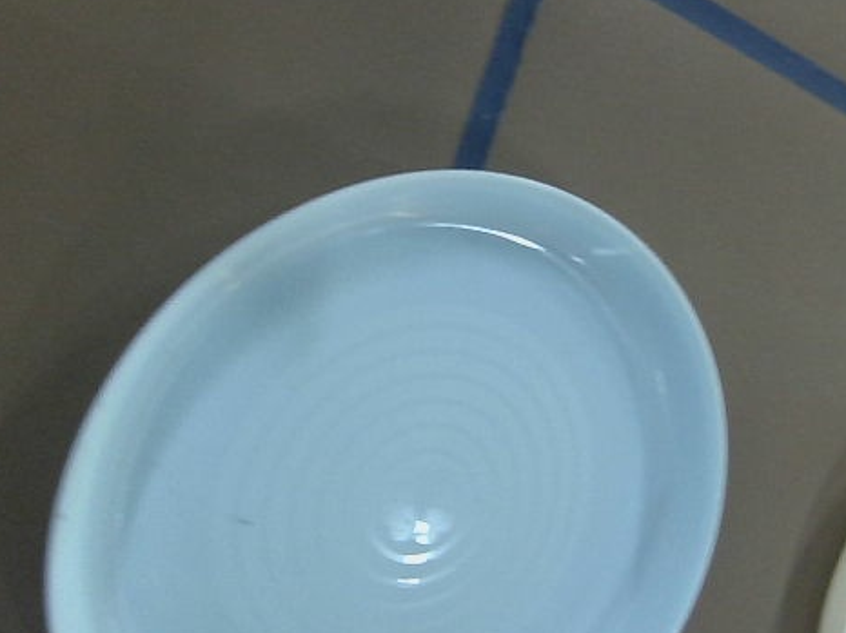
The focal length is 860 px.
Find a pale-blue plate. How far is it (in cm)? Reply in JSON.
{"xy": [389, 496], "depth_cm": 23.7}
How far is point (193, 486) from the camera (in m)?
0.214
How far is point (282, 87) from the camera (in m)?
0.220
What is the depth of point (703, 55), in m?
0.278
